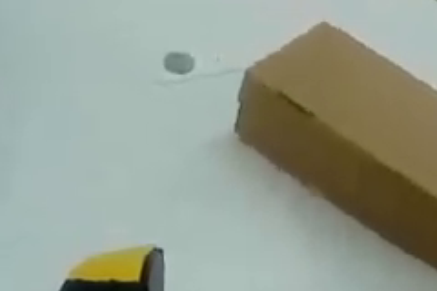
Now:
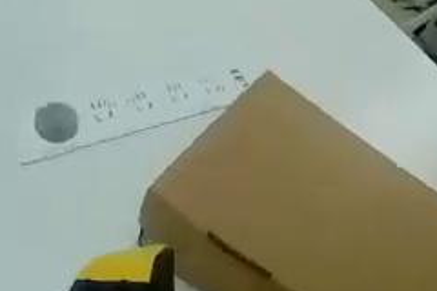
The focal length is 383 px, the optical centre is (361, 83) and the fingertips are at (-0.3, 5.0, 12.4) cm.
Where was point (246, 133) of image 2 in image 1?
[308, 49]
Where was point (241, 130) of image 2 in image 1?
[305, 47]
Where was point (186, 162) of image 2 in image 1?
[269, 59]
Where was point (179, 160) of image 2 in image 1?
[264, 59]
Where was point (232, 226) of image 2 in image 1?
[295, 91]
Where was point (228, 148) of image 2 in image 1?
[296, 54]
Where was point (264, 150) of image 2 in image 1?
[319, 58]
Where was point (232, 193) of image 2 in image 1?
[296, 76]
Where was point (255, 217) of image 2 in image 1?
[310, 89]
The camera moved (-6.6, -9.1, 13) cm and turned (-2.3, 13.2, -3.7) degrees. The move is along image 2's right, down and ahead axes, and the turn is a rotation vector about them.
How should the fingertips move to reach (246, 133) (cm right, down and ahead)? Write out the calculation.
Same point in image 1: (308, 49)
Lens distortion: small
With the camera's turn undone = (308, 49) rotated by (2.3, -13.2, 3.7) degrees = (216, 24)
Parallax in y = 24 - 133 = -109 px
Pixels from centre = 24 - 83 = -59 px
Depth = (focal length * move down - pixels from centre * move ahead) / parallax = (383 * (-9.1) - (-59) * 13) / (-109) = (-3485.3 - (-767)) / (-109) = -2718.3 / (-109) = 24.9 cm
Right of the camera ~ -7.8 cm
Down from the camera ~ 3.4 cm
From the fingertips = (right, down, depth) - fingertips = (-7.8, 3.4, 24.9) - (-0.3, 5.0, 12.4) = (-7.5, -1.6, 12.5) cm
Would the fingertips close on that exact spot? no
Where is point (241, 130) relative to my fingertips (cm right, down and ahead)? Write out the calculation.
Same point in image 1: (305, 47)
Lens distortion: small
With the camera's turn undone = (305, 47) rotated by (2.3, -13.2, 3.7) degrees = (213, 22)
Parallax in y = 22 - 130 = -108 px
Pixels from centre = 22 - 83 = -61 px
Depth = (focal length * move down - pixels from centre * move ahead) / parallax = (383 * (-9.1) - (-61) * 13) / (-108) = (-3485.3 - (-793)) / (-108) = -2692.3 / (-108) = 24.9 cm
Right of the camera ~ -8.2 cm
Down from the camera ~ 3.2 cm
From the fingertips = (right, down, depth) - fingertips = (-8.2, 3.2, 24.9) - (-0.3, 5.0, 12.4) = (-7.9, -1.8, 12.5) cm
Would the fingertips close on that exact spot? no
